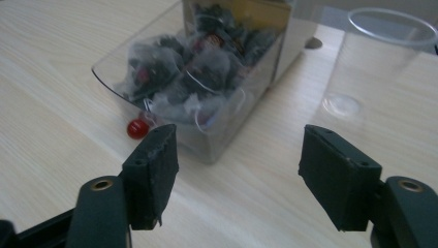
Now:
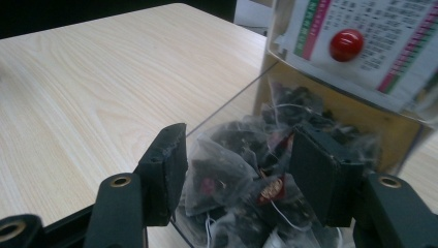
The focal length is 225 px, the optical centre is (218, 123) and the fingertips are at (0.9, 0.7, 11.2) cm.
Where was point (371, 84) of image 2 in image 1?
out of view
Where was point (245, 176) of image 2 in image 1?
[173, 71]
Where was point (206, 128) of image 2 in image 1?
[138, 40]
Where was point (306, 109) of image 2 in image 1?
[219, 19]
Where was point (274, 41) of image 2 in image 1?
out of view
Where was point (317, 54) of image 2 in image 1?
out of view
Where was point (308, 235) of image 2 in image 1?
[219, 95]
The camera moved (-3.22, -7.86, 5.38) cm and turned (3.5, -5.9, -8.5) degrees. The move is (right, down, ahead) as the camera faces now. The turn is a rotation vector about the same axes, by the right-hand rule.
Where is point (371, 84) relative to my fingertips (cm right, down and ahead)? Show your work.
Match in image 1: out of view, so can't triangulate
Depth by eye ≈ 13.1 cm
Right of the camera = (x - centre x) × depth / focal length = (371 - 218) × 13.1 / 225 = 8.9 cm
Down from the camera = (y - centre y) × depth / focal length = (84 - 123) × 13.1 / 225 = -2.3 cm
Offset = (right, down, depth) - fingertips = (8.9, -2.3, 13.1) - (0.9, 0.7, 11.2) = (8.0, -3.0, 1.9) cm
Between the fingers? no
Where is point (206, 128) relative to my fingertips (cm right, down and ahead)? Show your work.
Match in image 1: (138, 40)
Lens distortion: small
Corrected for the turn = (138, 40) rotated by (-3.5, 5.9, 8.5) degrees = (176, 49)
Parallax in y = 49 - 128 = -79 px
Pixels from centre = 49 - 123 = -74 px
Depth = (focal length × move down - pixels from centre × move ahead) / parallax = (225 × (-7.86) - (-74) × 5.38) / (-79) = (-1768.5 - (-398.12)) / (-79) = -1370.38 / (-79) = 17.3 cm
Right of the camera = (x - centre x) × depth / focal length = (206 - 218) × 17.3 / 225 = -0.9 cm
Down from the camera = (y - centre y) × depth / focal length = (128 - 123) × 17.3 / 225 = 0.4 cm
Offset = (right, down, depth) - fingertips = (-0.9, 0.4, 17.3) - (0.9, 0.7, 11.2) = (-1.8, -0.3, 6.1) cm
Between the fingers? no
